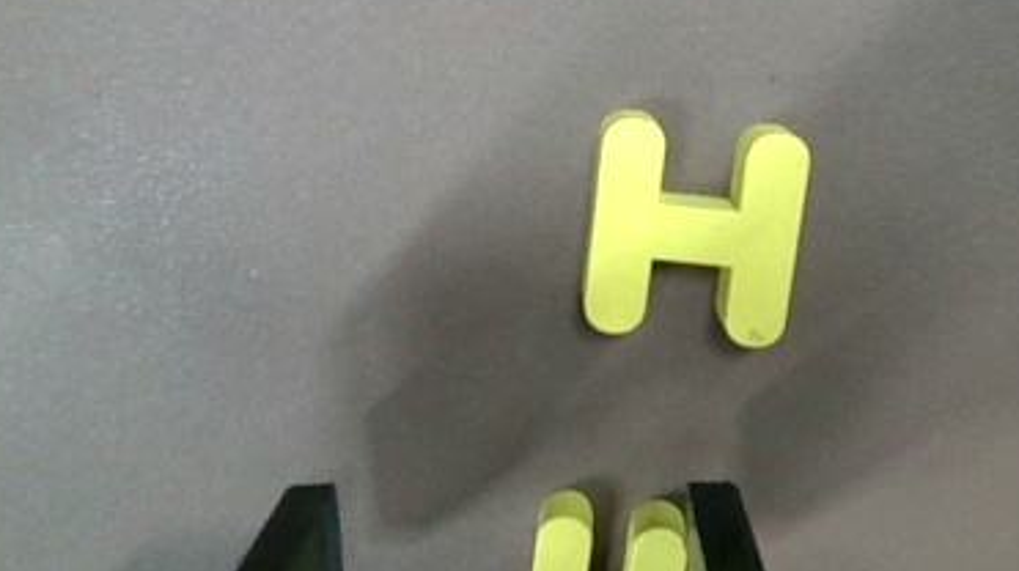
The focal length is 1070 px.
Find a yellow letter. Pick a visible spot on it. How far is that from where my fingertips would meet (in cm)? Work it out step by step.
Where the fingertips would meet: at (512, 528), depth ≈ 16.4 cm
Yellow letter: at (745, 234), depth ≈ 15.1 cm
Ahead = object depth − fingertip depth = 15.1 − 16.4 = -1.3 cm
Right of the fingertips ≈ 3.4 cm
Down from the fingertips ≈ -4.7 cm
Distance = √(ahead² + right² + down²) = √((-1.3)² + 3.4² + (-4.7)²) = 5.9 cm
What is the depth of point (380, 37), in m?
0.155
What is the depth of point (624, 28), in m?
0.154
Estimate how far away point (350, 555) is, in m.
0.170
